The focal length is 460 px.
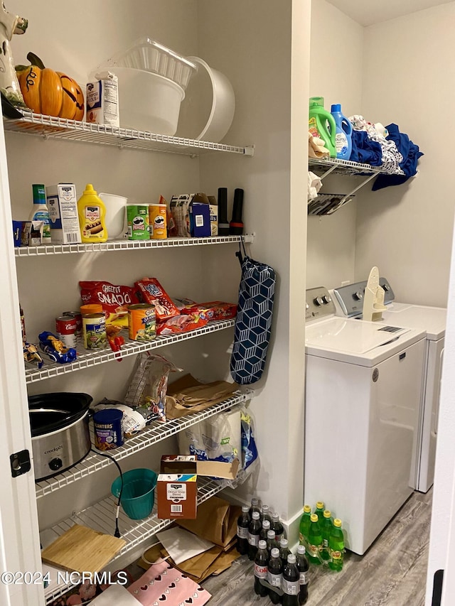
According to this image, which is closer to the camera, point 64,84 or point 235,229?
point 64,84

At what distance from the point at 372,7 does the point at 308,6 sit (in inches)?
48.9

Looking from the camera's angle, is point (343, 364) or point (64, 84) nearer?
point (64, 84)

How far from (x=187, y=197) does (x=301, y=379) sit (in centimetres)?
97

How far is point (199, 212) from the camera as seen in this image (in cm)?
188

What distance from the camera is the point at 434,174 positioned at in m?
2.96

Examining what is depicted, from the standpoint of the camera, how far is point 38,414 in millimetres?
1582

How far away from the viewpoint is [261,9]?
6.19 feet

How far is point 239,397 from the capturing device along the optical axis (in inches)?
83.4

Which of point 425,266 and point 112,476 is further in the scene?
point 425,266

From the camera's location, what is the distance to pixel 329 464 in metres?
2.13

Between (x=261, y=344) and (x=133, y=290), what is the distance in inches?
23.6

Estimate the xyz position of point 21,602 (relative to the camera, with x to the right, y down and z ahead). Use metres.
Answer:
(-0.51, 0.74, 1.12)

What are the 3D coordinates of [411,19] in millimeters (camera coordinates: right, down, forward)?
(1164, -1797, 2891)

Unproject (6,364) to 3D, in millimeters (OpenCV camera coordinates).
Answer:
(-509, 141, 1053)

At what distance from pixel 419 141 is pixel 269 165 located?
1569 mm

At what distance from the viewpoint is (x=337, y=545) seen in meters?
2.02

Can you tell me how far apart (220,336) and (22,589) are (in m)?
1.37

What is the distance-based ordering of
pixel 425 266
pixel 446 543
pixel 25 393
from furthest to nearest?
pixel 425 266
pixel 25 393
pixel 446 543

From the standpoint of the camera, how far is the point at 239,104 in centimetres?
202

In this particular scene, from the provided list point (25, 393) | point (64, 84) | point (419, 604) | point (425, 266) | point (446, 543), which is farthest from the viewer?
point (425, 266)

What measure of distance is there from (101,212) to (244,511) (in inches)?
60.5

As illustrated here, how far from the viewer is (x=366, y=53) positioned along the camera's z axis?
3094 mm
